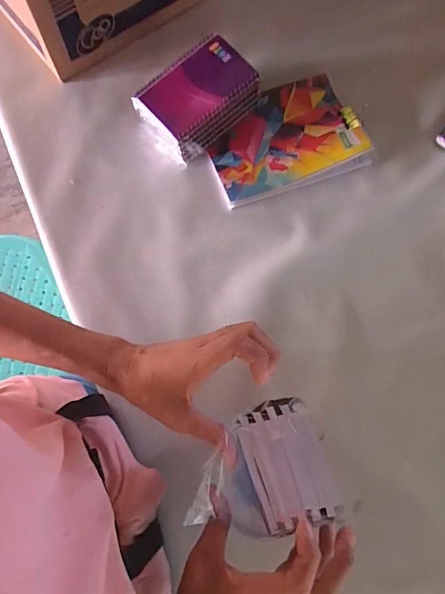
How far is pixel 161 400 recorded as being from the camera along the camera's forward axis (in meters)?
0.332

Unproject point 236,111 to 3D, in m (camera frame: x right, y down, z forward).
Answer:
(0.017, -0.230, 0.516)

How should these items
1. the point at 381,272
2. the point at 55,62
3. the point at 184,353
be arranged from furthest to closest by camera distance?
1. the point at 55,62
2. the point at 381,272
3. the point at 184,353

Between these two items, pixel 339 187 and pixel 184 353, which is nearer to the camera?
pixel 184 353

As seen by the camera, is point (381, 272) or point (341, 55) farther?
point (341, 55)

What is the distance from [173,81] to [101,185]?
6.03 inches

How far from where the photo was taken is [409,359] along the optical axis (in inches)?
18.90

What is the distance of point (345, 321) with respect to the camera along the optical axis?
487mm

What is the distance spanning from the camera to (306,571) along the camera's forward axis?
0.927 ft

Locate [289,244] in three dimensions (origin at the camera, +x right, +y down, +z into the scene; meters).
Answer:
(0.082, -0.064, 0.507)

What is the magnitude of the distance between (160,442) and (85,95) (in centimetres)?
44.8

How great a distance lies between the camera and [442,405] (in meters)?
0.467

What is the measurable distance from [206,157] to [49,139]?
20.7cm

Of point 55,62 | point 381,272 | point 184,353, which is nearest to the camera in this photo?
point 184,353

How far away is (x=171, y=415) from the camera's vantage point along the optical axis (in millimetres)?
331

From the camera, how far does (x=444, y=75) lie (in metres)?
0.566

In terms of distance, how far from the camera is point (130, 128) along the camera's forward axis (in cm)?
54.2

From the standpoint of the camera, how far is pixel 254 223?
20.34 inches

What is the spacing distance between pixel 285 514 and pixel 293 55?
0.572 m

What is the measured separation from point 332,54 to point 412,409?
1.556ft

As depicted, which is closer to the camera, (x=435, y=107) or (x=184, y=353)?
(x=184, y=353)

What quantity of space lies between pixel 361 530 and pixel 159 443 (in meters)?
0.230

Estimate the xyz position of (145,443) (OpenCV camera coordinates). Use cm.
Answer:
(-8.3, 15.8, 44.9)
